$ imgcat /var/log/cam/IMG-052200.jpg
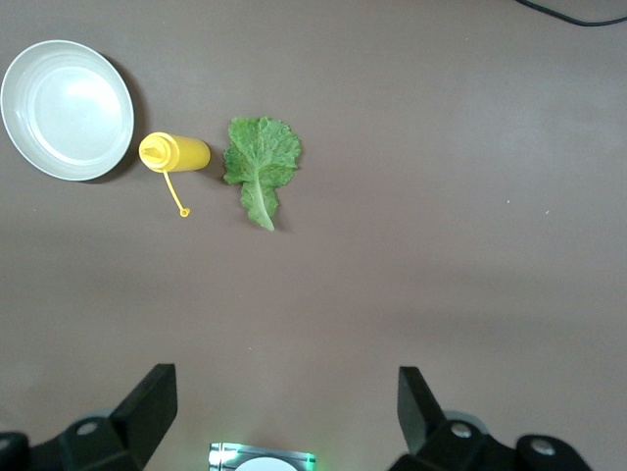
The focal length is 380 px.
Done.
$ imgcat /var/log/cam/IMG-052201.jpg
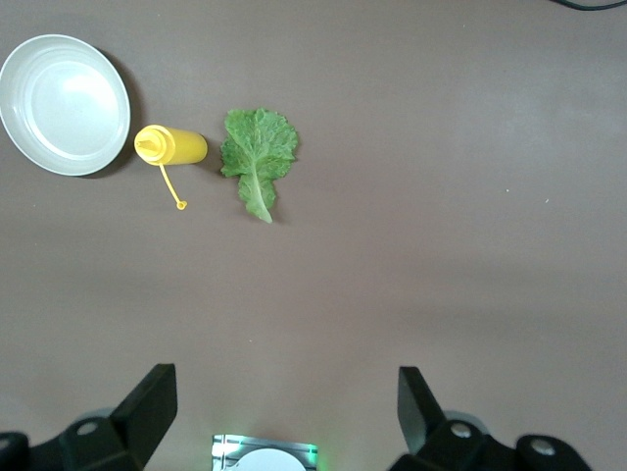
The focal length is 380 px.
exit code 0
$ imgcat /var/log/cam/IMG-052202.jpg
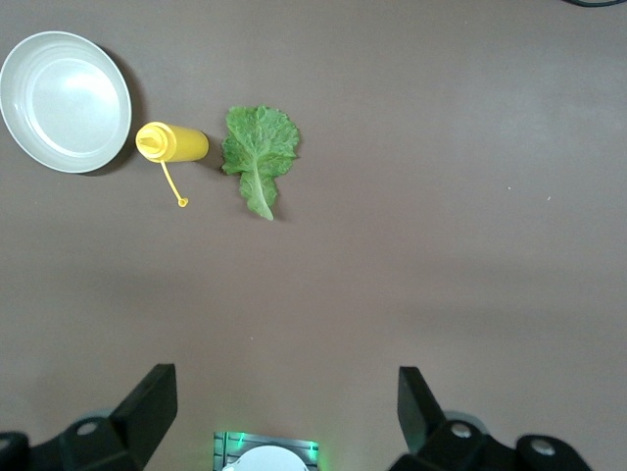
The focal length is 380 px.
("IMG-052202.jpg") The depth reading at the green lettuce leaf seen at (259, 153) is 56.9 cm.
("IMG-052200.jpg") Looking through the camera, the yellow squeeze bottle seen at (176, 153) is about 46.0 cm away.
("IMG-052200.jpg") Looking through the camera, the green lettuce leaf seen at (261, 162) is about 57.1 cm away.
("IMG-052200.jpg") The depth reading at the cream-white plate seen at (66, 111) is 57.9 cm.
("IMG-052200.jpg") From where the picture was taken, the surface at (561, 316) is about 62.9 cm away.
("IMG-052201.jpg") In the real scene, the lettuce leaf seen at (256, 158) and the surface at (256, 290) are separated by 21.9 cm, point to point.
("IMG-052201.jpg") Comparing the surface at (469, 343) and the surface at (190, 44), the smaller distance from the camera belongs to the surface at (190, 44).
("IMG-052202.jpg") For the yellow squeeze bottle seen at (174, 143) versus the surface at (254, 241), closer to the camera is the yellow squeeze bottle seen at (174, 143).
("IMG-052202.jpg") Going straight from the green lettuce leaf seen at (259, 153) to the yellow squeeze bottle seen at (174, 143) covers 14.0 cm.
